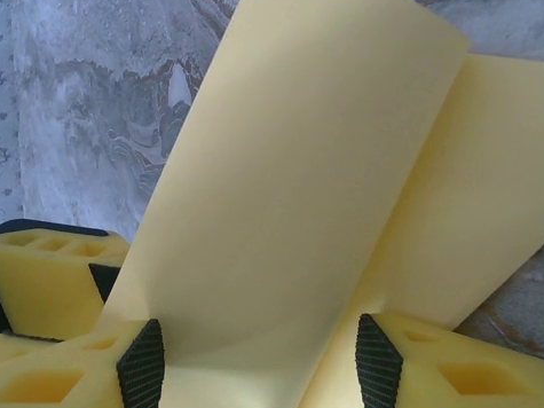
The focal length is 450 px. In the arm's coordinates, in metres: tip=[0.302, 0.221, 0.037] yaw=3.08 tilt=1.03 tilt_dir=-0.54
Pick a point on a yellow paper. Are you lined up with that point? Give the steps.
Yellow paper: at (331, 73)
Spot straight below the gripper: (260, 338)
Gap right in the picture: about 0.019 m
Gap up in the picture: about 0.052 m
Picture right, in the arm's axes = (cos(yaw), sin(yaw)) = (cos(3.08), sin(3.08)) = (-0.998, 0.062)
Picture up, in the arm's axes = (-sin(yaw), cos(yaw)) = (-0.062, -0.998)
Move = gap right * picture right + gap up * picture up = 0.019 * (-0.998, 0.062) + 0.052 * (-0.062, -0.998) = (-0.022, -0.051) m
Goal = tip + move = (0.302, 0.221) + (-0.022, -0.051) = (0.280, 0.170) m
Distance to move = sqrt((-0.022)^2 + (-0.051)^2) = 0.056 m
Lined up (within 0.02 m)? 0.056 >= 0.02, so no
